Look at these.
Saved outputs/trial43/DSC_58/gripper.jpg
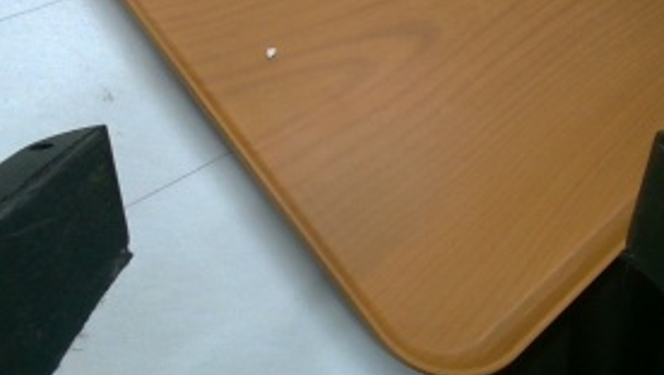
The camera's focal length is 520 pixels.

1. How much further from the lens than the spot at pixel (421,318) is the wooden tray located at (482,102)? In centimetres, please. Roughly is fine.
5 cm
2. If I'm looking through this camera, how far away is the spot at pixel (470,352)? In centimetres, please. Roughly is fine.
18 cm
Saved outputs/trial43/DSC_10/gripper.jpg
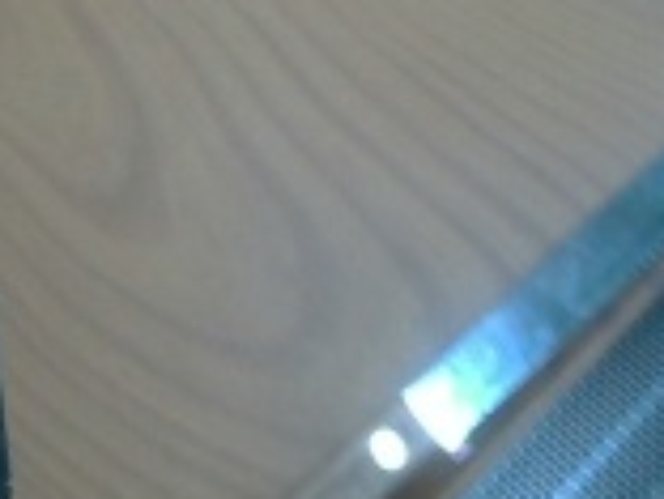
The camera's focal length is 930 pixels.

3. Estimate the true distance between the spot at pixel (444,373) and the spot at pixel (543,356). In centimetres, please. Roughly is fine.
2 cm
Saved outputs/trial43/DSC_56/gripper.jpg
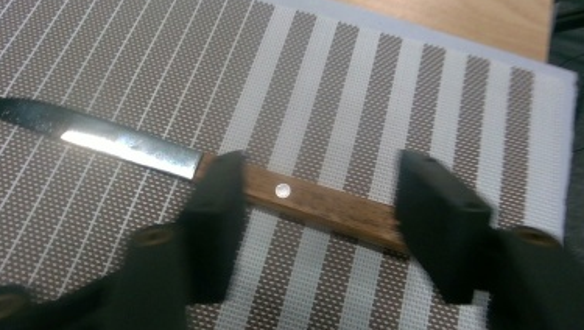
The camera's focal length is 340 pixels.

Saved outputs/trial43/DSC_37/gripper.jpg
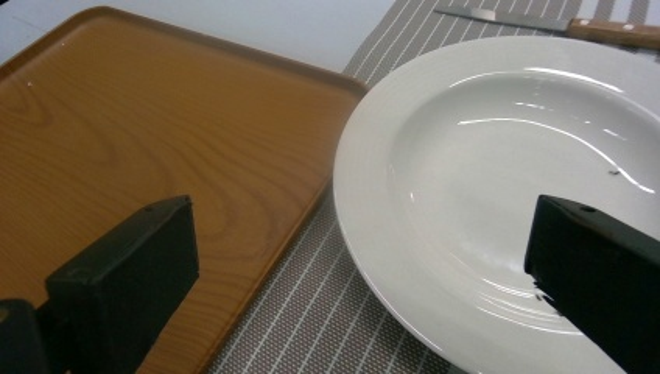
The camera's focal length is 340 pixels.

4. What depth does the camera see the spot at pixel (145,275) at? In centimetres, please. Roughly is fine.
7 cm
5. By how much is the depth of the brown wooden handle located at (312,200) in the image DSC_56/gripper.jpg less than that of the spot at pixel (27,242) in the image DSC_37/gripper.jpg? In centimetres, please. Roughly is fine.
10 cm
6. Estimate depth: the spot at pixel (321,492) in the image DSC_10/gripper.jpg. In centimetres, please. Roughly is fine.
18 cm
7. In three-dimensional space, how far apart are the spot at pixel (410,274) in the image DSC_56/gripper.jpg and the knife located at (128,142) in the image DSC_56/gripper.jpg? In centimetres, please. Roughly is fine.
13 cm
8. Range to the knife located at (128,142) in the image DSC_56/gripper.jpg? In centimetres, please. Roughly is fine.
15 cm
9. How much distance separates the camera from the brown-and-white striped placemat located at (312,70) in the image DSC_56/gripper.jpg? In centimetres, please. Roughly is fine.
16 cm
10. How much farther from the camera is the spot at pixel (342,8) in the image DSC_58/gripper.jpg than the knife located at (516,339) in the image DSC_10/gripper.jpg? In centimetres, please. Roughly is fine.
4 cm
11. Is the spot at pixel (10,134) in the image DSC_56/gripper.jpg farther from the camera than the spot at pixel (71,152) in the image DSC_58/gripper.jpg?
Yep
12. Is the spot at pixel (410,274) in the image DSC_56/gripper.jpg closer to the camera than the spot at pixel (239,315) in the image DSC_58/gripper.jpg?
Yep
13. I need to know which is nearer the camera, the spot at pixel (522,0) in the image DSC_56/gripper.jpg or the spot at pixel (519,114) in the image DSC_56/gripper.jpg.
The spot at pixel (519,114) in the image DSC_56/gripper.jpg
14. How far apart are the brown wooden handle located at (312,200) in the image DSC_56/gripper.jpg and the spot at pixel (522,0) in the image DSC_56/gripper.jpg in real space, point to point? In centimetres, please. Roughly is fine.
20 cm
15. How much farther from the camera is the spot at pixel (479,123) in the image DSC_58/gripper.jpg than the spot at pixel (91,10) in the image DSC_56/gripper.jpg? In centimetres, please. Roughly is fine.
6 cm
